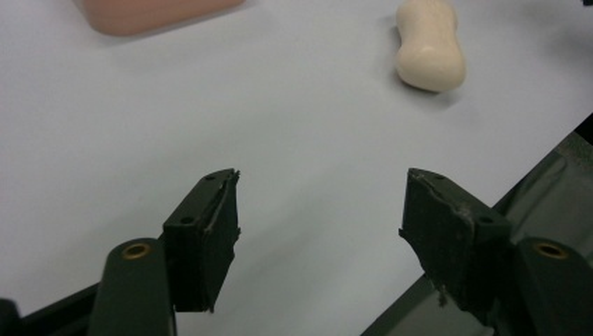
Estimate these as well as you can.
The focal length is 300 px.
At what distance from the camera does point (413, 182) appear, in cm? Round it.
roughly 9 centimetres
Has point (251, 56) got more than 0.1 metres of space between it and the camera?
yes
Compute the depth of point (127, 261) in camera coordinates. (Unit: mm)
roughly 63 millimetres
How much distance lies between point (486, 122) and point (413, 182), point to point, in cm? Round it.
roughly 18 centimetres
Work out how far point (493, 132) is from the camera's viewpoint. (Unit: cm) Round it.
roughly 22 centimetres
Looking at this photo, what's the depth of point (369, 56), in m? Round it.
roughly 0.24 metres
